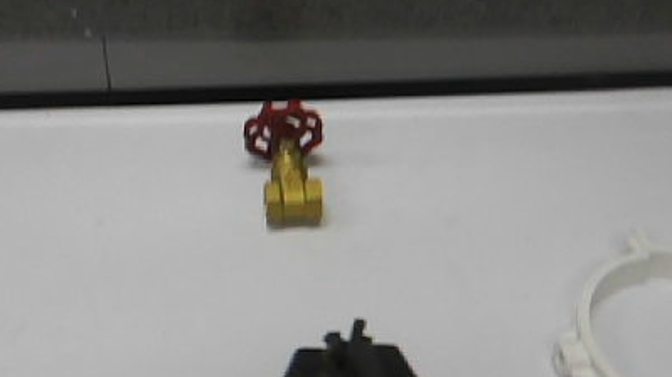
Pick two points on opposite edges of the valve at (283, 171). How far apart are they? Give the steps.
True size ≈ 7.7 cm
Edge pixels: (283, 103), (283, 224)
Size in pixels = 224 − 103 = 121 px
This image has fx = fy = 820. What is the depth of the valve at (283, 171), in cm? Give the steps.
Depth = focal length × true size ÷ size in pixels = 820 × 7.7 ÷ 121 = 52.2 cm
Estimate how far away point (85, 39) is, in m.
0.553
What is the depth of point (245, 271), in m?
0.474
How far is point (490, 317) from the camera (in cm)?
45.7
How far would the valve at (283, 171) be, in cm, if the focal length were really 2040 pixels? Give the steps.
Depth = focal length × true size ÷ size in pixels = 2040 × 7.7 ÷ 121 = 129.8 cm
